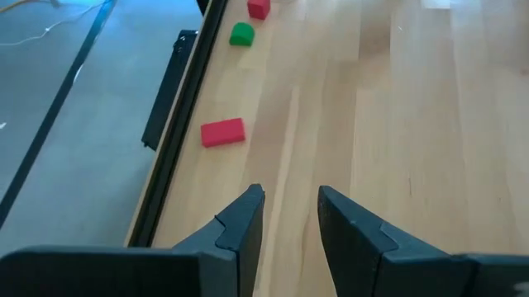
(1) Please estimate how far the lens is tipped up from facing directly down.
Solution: 24 deg
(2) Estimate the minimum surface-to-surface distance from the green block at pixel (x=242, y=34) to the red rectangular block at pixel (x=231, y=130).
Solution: 14.5 cm
